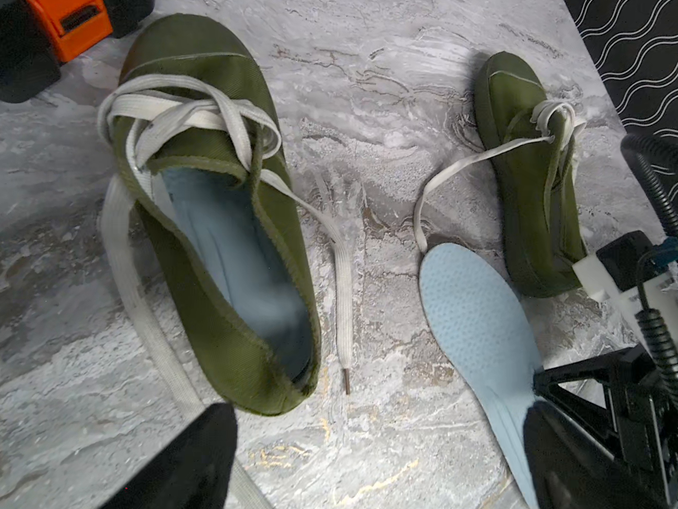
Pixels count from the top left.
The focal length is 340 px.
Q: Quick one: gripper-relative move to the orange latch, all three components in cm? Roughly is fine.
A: Your fingertips get to the orange latch if you move the hand 18 centimeters left, 11 centimeters up and 17 centimeters forward.
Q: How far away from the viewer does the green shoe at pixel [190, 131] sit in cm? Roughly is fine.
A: From where the picture was taken, the green shoe at pixel [190, 131] is about 18 centimeters away.
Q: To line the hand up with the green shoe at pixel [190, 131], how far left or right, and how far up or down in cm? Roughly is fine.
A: The alignment correction needed for the green shoe at pixel [190, 131] in the gripper's frame is 10 centimeters left and 5 centimeters up.
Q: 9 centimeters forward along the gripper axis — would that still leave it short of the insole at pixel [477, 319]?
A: yep
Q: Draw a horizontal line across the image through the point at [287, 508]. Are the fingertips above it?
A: Yep.
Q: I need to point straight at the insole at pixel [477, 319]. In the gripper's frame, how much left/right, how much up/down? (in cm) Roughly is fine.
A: Aligning the claw with the insole at pixel [477, 319] in the gripper's own frame takes 9 centimeters right and 13 centimeters down.
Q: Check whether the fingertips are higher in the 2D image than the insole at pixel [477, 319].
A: Nope.
